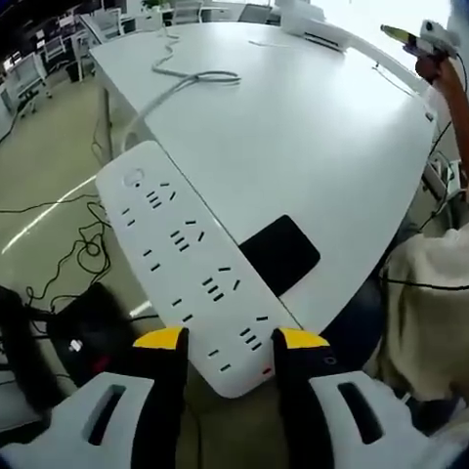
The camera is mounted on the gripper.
(1) Teleop here, how wide is the strip so I can set the jaws (cm)? Tell me briefly.
Solution: Best guess: 7.1cm.
(2) Find which of the strip and the table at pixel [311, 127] lies farther from the camera. Answer in a sentence.
Solution: That would be the table.
